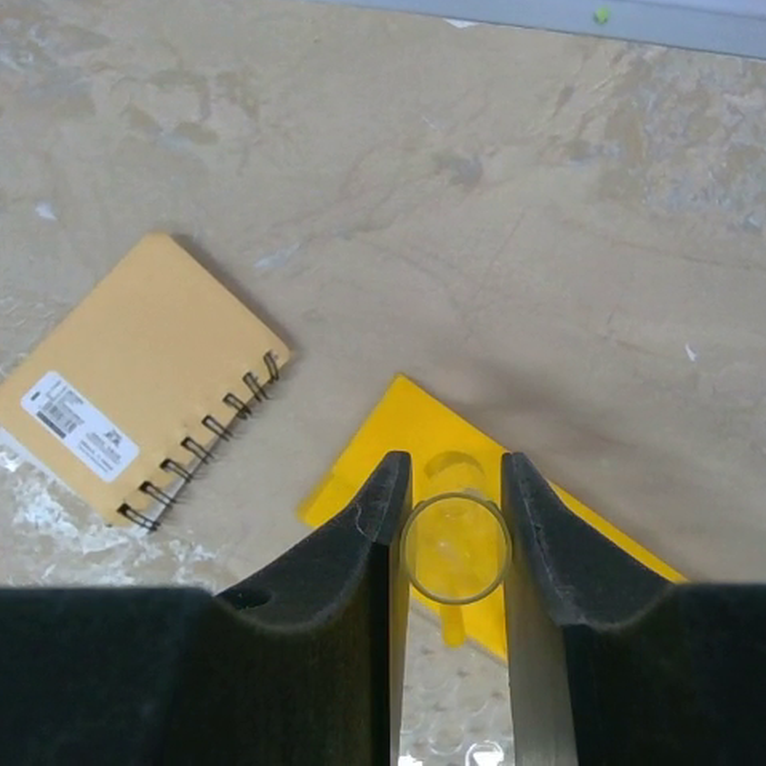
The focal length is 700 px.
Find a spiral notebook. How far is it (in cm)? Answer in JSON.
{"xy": [160, 359], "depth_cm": 29.2}
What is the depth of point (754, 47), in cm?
33.2
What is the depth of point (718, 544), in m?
0.33
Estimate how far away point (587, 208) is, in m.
0.32
